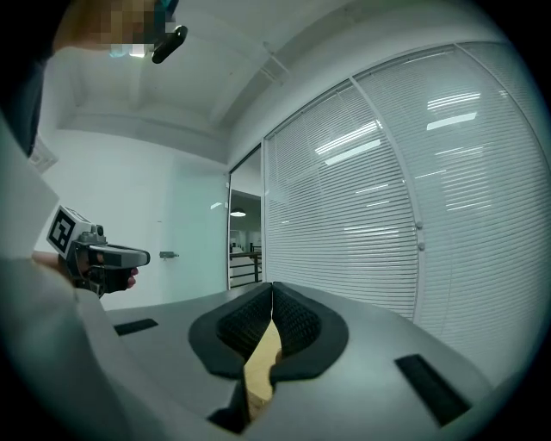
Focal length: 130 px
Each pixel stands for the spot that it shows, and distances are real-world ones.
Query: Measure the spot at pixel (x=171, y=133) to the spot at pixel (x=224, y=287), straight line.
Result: approximately 2.6 m
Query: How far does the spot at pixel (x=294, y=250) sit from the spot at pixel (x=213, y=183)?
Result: approximately 1.7 m
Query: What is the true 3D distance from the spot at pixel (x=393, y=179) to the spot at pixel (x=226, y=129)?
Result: approximately 2.9 m
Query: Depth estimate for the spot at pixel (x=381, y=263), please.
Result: approximately 0.6 m
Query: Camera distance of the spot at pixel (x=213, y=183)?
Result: approximately 1.9 m
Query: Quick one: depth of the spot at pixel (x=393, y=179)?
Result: approximately 0.6 m
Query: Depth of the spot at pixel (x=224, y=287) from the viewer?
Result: approximately 1.7 m
